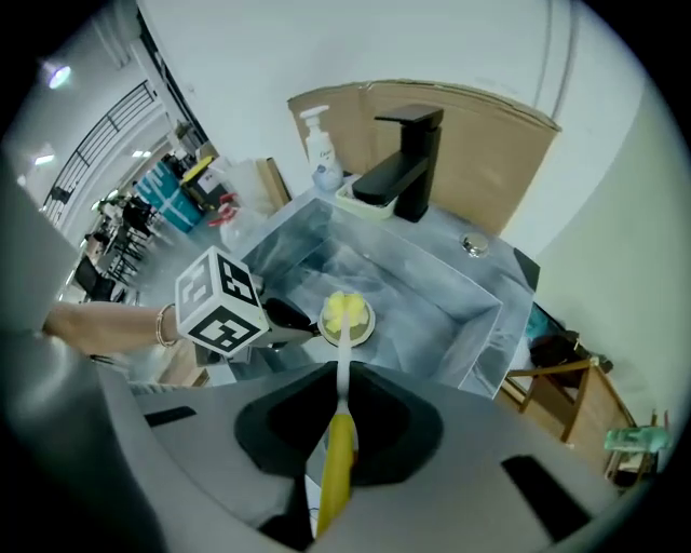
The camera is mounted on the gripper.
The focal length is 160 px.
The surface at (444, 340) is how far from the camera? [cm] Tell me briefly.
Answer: Measured from the camera, the surface at (444, 340) is 28.8 centimeters away.
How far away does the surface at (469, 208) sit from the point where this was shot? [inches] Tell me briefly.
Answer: The depth of the surface at (469, 208) is 9.6 inches.
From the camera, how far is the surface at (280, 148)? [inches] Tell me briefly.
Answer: The z-distance from the camera to the surface at (280, 148) is 22.2 inches.
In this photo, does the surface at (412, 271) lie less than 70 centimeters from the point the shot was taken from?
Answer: yes
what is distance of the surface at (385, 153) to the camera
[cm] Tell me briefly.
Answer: Looking through the camera, the surface at (385, 153) is about 29.0 centimeters away.
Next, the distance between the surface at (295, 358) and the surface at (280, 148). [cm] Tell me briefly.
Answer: The Euclidean distance from the surface at (295, 358) to the surface at (280, 148) measures 80.1 centimeters.
